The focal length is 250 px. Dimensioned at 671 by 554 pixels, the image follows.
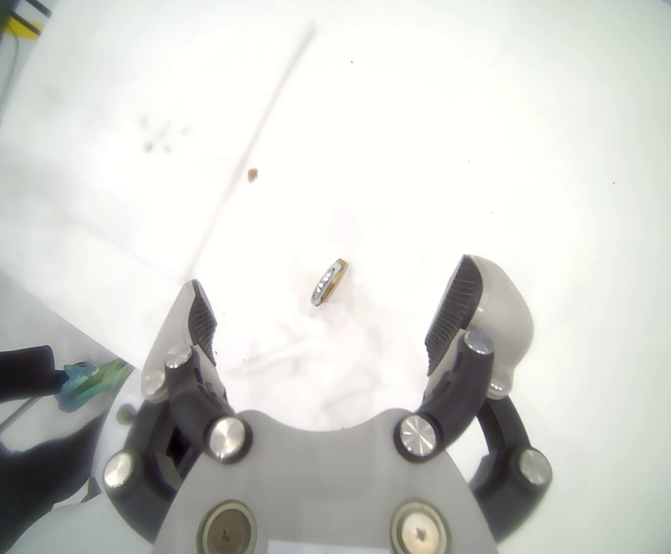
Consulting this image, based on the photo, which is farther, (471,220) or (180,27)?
(180,27)

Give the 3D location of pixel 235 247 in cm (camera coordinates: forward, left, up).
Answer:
(25.5, 9.6, 2.0)

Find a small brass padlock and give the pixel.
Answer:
[330,288]

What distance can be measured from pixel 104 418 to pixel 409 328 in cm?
78.2

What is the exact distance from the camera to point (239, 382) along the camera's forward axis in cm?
25.4

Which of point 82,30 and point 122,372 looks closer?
point 82,30

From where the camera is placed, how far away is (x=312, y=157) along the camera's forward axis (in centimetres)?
24.5

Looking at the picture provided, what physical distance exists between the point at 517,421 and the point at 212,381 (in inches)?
3.81

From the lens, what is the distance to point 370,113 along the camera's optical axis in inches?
9.34

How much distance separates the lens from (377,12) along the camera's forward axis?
236mm

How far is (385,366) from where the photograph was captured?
235 millimetres

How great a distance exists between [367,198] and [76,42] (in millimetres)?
432

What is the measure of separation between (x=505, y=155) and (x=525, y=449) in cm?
24.2

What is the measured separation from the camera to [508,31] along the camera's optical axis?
219mm

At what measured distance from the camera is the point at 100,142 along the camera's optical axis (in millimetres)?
275

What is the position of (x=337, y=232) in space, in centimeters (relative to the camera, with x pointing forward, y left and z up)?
(24.2, -0.7, 3.4)

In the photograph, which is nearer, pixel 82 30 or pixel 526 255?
pixel 526 255

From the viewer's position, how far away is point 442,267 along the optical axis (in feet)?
0.75
